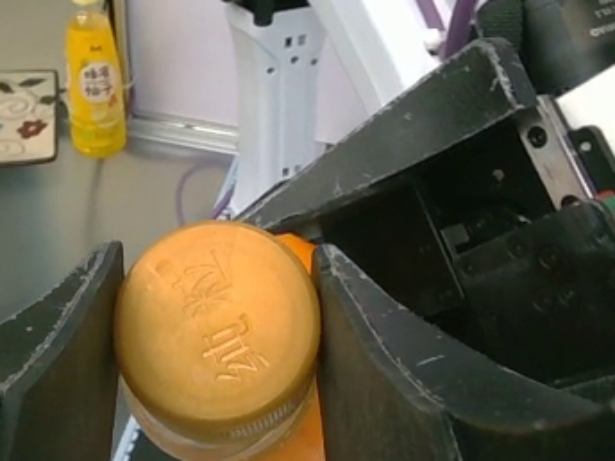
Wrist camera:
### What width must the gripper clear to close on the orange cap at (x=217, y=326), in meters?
around 0.036 meters

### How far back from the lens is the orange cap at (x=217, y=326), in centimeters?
around 12.1 centimeters

